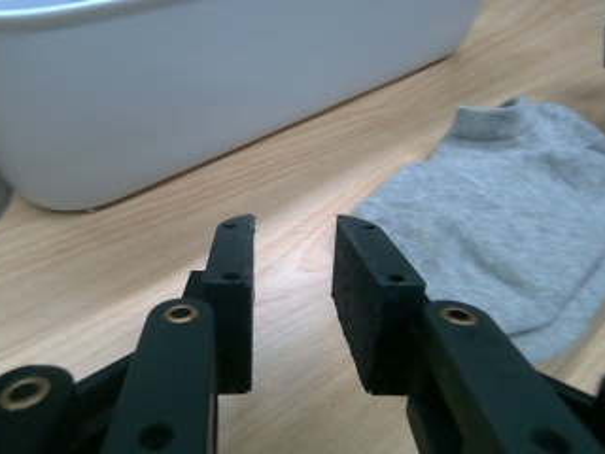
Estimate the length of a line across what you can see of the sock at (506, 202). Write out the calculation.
True size ≈ 9.2 cm
Edges: (444, 136), (602, 304)
Apparent size = √((602 − 444)² + (304 − 136)²) = 231 px
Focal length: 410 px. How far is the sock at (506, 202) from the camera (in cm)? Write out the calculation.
Distance from the camera = focal length × true size / apparent size = 410 × 9.2 / 231 = 16.3 cm
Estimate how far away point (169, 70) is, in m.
0.138
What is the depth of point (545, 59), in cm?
28.7
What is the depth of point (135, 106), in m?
0.140
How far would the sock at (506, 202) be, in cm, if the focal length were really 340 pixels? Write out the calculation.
Distance from the camera = focal length × true size / apparent size = 340 × 9.2 / 231 = 13.5 cm
